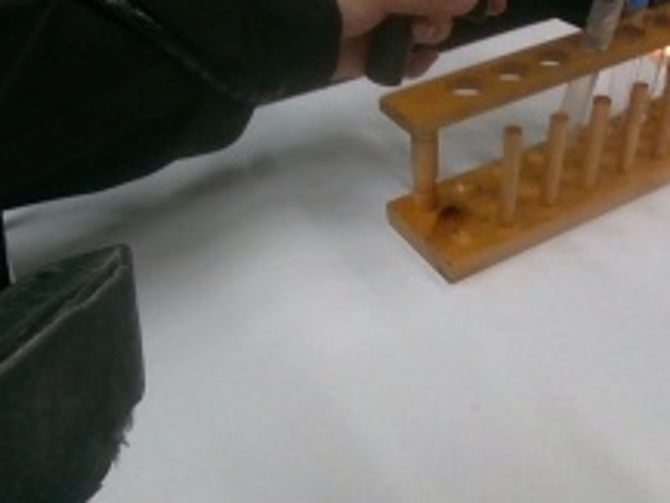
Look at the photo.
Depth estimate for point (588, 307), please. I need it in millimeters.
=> 331 millimeters
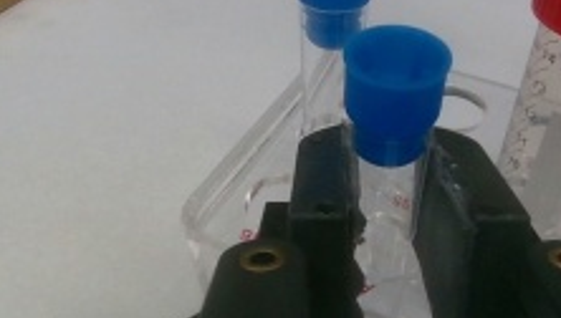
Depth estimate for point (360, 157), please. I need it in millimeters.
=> 76 millimeters
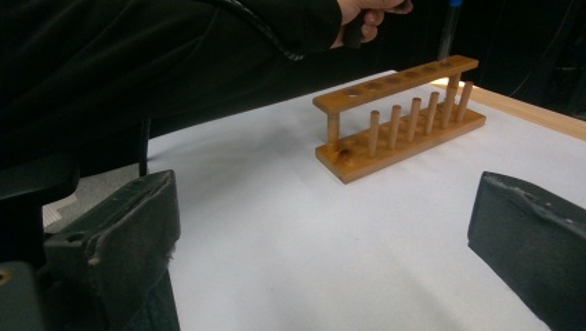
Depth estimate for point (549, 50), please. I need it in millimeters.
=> 1211 millimeters
